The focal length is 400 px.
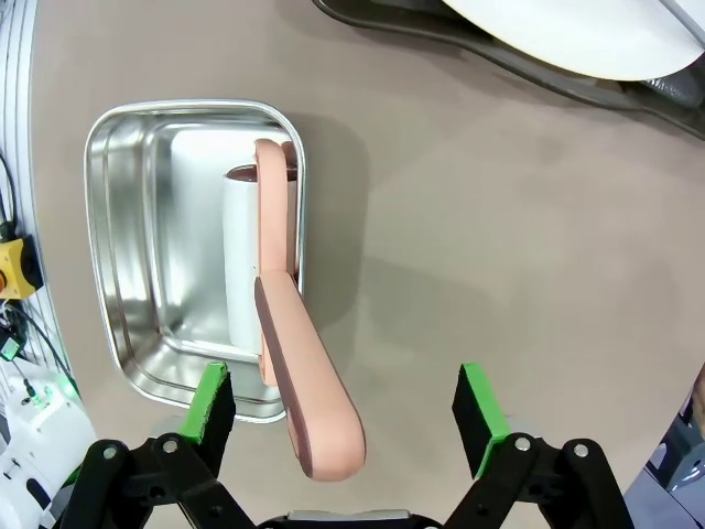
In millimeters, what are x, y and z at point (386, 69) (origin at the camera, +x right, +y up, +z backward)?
(18, 113, -205)

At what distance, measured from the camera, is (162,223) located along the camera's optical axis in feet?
0.812

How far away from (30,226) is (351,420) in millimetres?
560

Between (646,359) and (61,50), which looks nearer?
(61,50)

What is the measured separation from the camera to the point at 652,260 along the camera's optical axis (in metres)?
0.229

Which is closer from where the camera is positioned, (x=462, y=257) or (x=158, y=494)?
(x=158, y=494)

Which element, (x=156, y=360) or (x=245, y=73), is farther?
(x=156, y=360)

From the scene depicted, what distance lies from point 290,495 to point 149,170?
0.312 metres

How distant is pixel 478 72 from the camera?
20.0 centimetres

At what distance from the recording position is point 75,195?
0.806 feet

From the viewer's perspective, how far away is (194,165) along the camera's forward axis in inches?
9.17

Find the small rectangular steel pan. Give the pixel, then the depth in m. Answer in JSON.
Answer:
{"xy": [165, 252], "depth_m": 0.255}

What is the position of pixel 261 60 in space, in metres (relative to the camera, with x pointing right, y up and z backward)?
(-0.054, 0.123, -0.207)

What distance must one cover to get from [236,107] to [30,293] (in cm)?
48.2

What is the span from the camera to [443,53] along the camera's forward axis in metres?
0.198

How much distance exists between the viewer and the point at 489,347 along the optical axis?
10.39 inches

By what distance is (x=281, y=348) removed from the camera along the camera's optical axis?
128 millimetres

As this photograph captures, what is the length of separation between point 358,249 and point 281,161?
9.0cm
